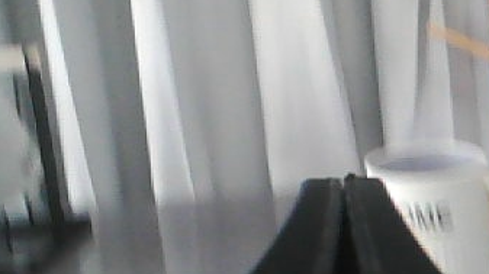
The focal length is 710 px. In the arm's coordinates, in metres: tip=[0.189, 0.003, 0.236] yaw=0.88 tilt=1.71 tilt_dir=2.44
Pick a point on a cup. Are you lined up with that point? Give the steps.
Cup: pixel (449, 215)
Where the gripper would land if it went straight down: below the image
Gap right in the image ≈ 0.049 m
Gap up in the image ≈ 0.311 m
Image right, in the arm's axes = (cos(yaw), sin(yaw)) = (cos(0.88), sin(0.88)) = (0.637, 0.771)
Image up, in the arm's axes = (-sin(yaw), cos(yaw)) = (-0.771, 0.637)
Move = gap right * image right + gap up * image up = 0.049 * (0.637, 0.771) + 0.311 * (-0.771, 0.637) = (-0.209, 0.236) m
Target = tip + move = (0.189, 0.003) + (-0.209, 0.236) = (-0.020, 0.239) m
Distance to move = sqrt((-0.209)^2 + 0.236^2) = 0.315 m
Lined up (within 0.02 m)? 0.315 >= 0.02, so no
